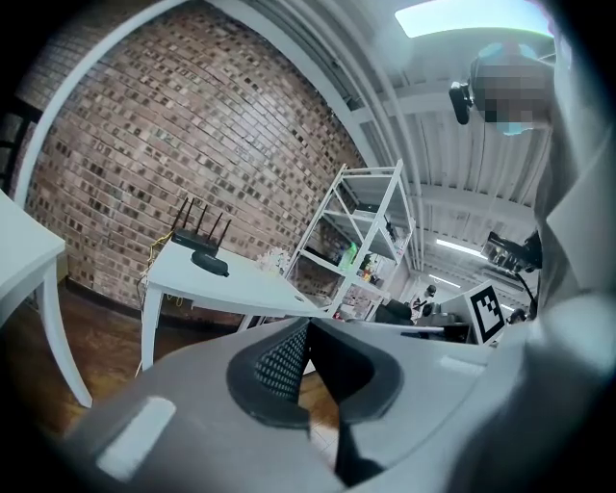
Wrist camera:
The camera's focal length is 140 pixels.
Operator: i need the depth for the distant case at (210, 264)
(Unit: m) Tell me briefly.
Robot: Roughly 0.511 m from the viewpoint.
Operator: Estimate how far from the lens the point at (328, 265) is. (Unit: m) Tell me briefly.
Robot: Estimated at 1.055 m.
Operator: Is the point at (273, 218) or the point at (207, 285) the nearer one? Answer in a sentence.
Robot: Pretty sure it's the point at (207, 285).
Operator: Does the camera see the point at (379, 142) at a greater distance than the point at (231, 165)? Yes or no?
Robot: Yes
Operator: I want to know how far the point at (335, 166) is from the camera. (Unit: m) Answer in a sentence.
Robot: The camera is 1.332 m from the point at (335, 166).
